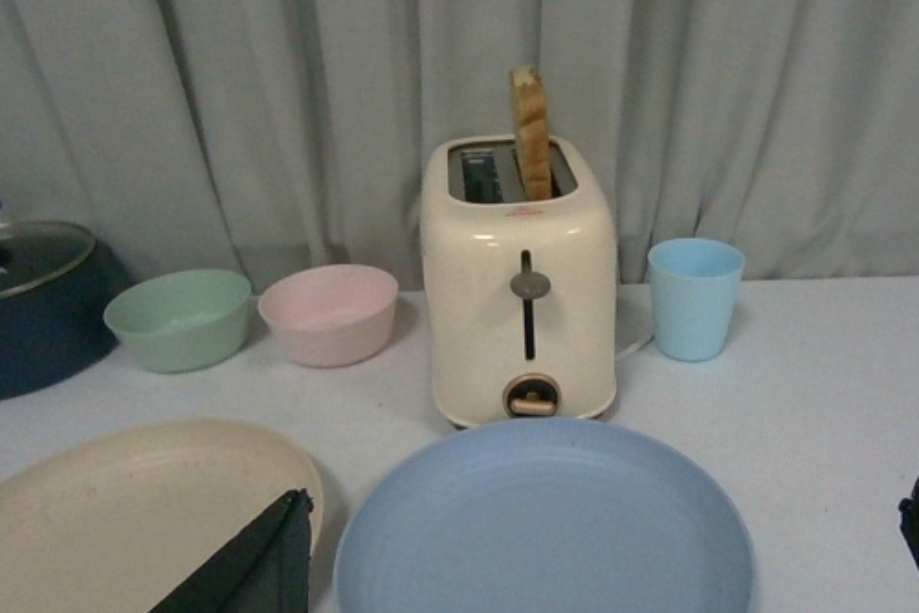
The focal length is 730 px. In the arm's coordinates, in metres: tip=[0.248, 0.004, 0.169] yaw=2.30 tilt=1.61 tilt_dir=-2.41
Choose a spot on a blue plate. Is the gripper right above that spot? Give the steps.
Blue plate: at (542, 579)
Spot straight below the gripper: below the picture
Error right in the picture ~ -0.005 m
Error up in the picture ~ 0.218 m
Picture right, in the arm's axes = (cos(yaw), sin(yaw)) = (cos(2.30), sin(2.30)) = (-0.666, 0.746)
Picture up, in the arm's axes = (-sin(yaw), cos(yaw)) = (-0.746, -0.666)
Move = error right * picture right + error up * picture up = -0.005 * (-0.666, 0.746) + 0.218 * (-0.746, -0.666) = (-0.159, -0.149) m
Target = tip + move = (0.248, 0.004) + (-0.159, -0.149) = (0.089, -0.145) m
Length of the move = sqrt((-0.159)**2 + (-0.149)**2) = 0.218 m
Lined up (within 0.02 m)? 0.218 >= 0.02, so no
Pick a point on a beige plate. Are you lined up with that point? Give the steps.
Beige plate: at (99, 562)
Spot straight below the gripper: below the picture
Error right in the picture ~ -0.265 m
Error up in the picture ~ 0.235 m
Picture right, in the arm's axes = (cos(yaw), sin(yaw)) = (cos(2.30), sin(2.30)) = (-0.666, 0.746)
Picture up, in the arm's axes = (-sin(yaw), cos(yaw)) = (-0.746, -0.666)
Move = error right * picture right + error up * picture up = -0.265 * (-0.666, 0.746) + 0.235 * (-0.746, -0.666) = (0.001, -0.354) m
Target = tip + move = (0.248, 0.004) + (0.001, -0.354) = (0.249, -0.350) m
Length of the move = sqrt(0.001**2 + (-0.354)**2) = 0.354 m
Lined up (within 0.02 m)? 0.354 >= 0.02, so no
